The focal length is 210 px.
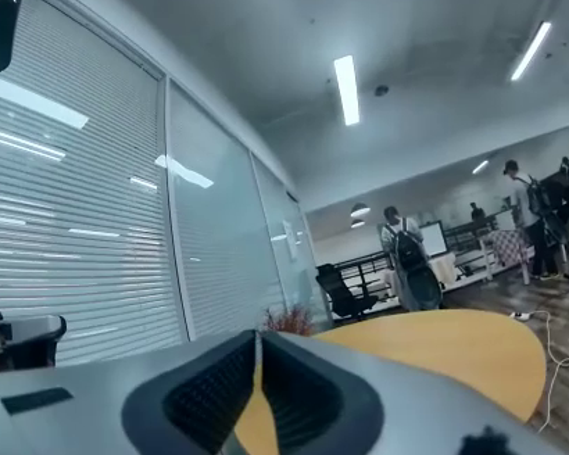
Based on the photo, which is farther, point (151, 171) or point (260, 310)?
point (260, 310)

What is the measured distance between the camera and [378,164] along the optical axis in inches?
142.90

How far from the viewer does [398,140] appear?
11.703 ft

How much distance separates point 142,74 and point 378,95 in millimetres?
2470

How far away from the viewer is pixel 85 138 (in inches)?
19.22

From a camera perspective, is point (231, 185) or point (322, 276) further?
point (322, 276)

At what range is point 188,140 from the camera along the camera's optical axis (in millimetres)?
1057

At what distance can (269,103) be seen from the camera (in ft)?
9.613

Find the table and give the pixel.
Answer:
(465,348)

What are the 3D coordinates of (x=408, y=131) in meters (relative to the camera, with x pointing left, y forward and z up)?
(-2.382, 3.521, 1.806)

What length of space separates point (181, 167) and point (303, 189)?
3.179 m

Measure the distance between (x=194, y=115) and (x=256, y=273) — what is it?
3.743 feet

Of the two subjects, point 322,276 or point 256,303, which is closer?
point 256,303

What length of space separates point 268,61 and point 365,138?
7.679 feet

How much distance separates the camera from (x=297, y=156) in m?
4.105

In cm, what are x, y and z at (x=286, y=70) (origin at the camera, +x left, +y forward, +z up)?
(-7.2, 243.5, 211.9)

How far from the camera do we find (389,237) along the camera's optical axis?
2.305 metres

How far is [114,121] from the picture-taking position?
0.615 m
